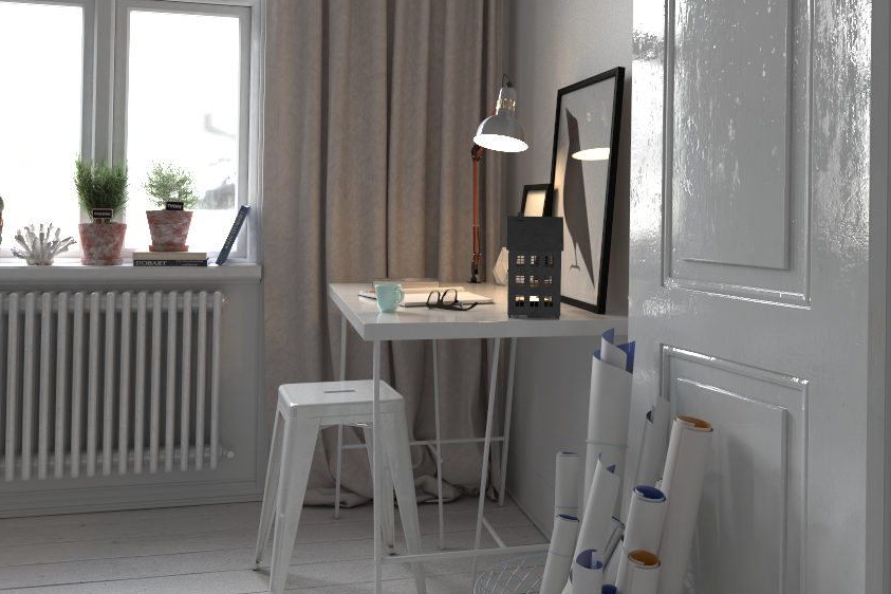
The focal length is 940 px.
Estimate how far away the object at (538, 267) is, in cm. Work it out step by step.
Edges: (536, 216), (536, 318)
True size ≈ 24.4 cm
Size in pixels = 318 - 216 = 102 px
Distance = focal length * true size / size in pixels = 940 * 24.4 / 102 = 224.9 cm
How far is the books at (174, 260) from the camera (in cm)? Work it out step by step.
Edges: (133, 259), (207, 259)
True size ≈ 25.4 cm
Size in pixels = 207 - 133 = 74 px
Distance = focal length * true size / size in pixels = 940 * 25.4 / 74 = 322.6 cm
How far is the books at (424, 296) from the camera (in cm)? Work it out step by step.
Edges: (359, 296), (490, 297)
True size ≈ 36.4 cm
Size in pixels = sqrt((490 - 359)^2 + (297 - 296)^2) = 131 px
Distance = focal length * true size / size in pixels = 940 * 36.4 / 131 = 261.2 cm
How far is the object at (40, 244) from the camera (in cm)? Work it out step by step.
Edges: (16, 242), (75, 242)
True size ≈ 19.6 cm
Size in pixels = 75 - 16 = 59 px
Distance = focal length * true size / size in pixels = 940 * 19.6 / 59 = 312.3 cm
